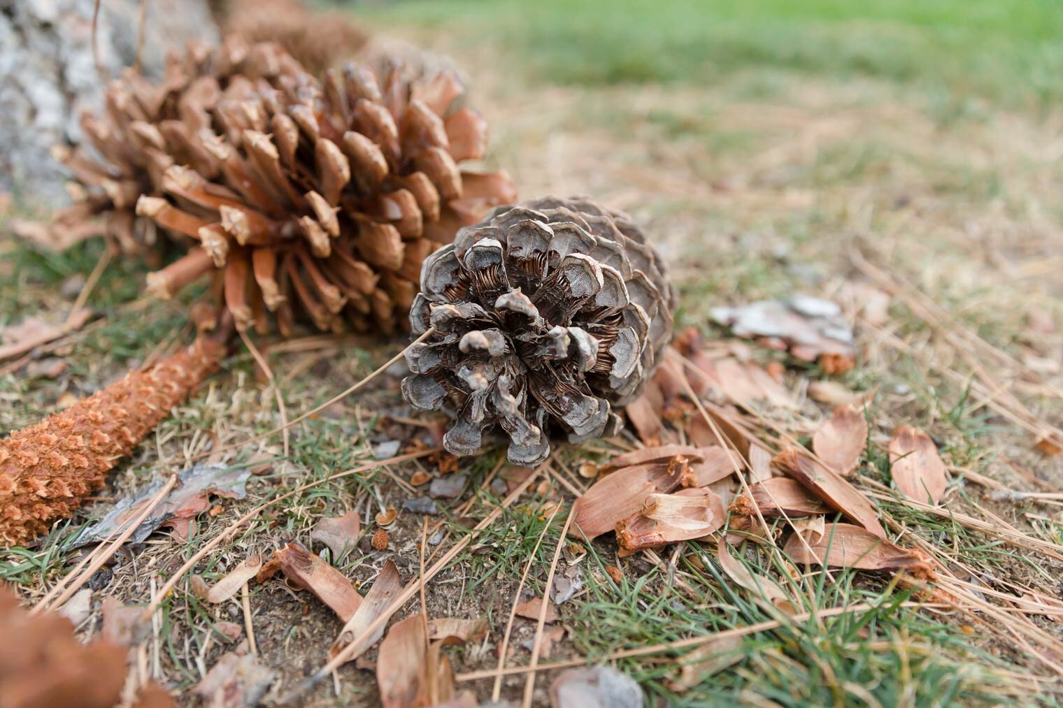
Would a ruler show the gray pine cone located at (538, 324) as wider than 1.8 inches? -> Yes
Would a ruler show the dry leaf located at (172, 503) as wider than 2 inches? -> No
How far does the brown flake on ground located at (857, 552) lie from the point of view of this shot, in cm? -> 20.7 centimeters
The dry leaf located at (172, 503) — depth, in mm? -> 222 millimeters
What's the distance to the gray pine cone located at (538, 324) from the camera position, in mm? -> 212 millimeters
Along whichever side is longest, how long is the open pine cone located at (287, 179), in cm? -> 15.9 centimeters
